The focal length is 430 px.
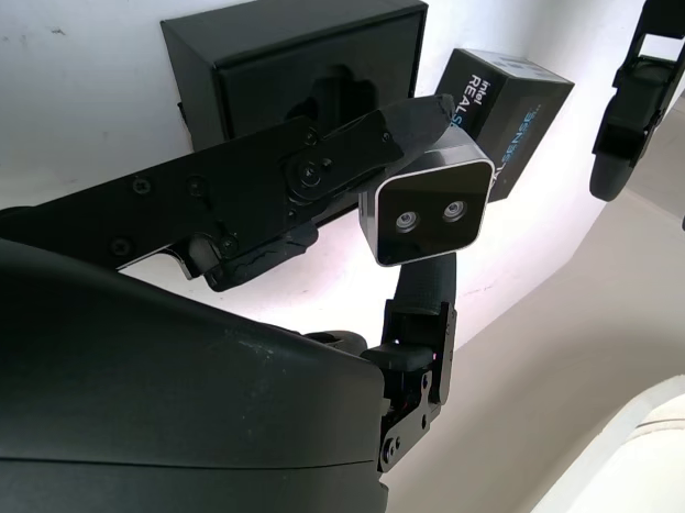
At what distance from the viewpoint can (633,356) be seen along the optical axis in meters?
1.086

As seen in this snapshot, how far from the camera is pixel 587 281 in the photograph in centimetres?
120.8

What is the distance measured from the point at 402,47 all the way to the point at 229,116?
7.4 cm

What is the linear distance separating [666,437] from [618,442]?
0.245 m

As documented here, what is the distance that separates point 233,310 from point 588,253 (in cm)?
126.4

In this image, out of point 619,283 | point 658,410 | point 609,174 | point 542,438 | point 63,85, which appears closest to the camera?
point 63,85

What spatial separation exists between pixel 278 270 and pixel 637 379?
1.147 meters

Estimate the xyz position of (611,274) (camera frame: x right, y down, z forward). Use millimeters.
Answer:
(771, 50, 1209)

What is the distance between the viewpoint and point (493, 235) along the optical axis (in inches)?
19.85

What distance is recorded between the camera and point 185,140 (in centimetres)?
17.4

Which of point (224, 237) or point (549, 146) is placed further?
point (549, 146)

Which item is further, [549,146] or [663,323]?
[663,323]

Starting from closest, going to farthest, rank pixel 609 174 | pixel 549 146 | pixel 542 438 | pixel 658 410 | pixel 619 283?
1. pixel 609 174
2. pixel 549 146
3. pixel 658 410
4. pixel 542 438
5. pixel 619 283

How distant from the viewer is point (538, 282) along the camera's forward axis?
0.895 metres

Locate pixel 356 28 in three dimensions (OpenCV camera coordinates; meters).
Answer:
(0.005, -0.077, 0.145)

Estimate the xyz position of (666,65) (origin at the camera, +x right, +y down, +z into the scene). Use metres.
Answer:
(0.170, -0.101, 0.221)

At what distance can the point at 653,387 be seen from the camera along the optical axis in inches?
34.31

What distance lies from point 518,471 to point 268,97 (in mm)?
1082

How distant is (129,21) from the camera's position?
5.33 inches

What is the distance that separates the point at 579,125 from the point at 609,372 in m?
0.871

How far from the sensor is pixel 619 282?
1.192 meters

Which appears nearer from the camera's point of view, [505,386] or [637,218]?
[505,386]

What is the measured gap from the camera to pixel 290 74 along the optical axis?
0.139 m
